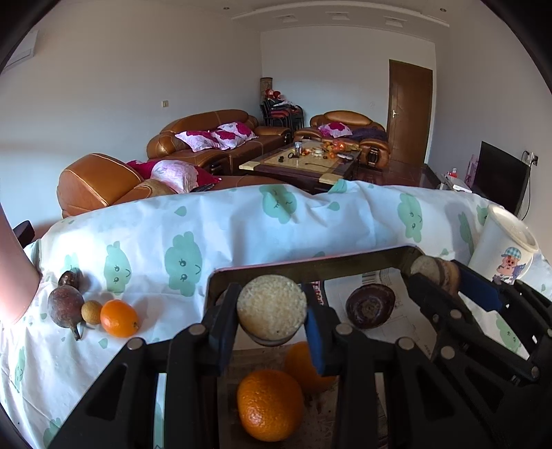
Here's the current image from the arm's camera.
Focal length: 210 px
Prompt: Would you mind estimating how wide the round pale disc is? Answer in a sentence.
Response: In reality, the round pale disc is 3.4 cm wide.

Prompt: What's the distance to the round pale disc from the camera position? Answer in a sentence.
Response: The distance between the lens and the round pale disc is 9.5 cm.

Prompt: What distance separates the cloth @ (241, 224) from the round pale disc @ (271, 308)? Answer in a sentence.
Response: The vector from the cloth to the round pale disc has a length of 13.3 cm.

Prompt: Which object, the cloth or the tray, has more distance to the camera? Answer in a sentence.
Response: Of the cloth and the tray, the camera is farther from the cloth.

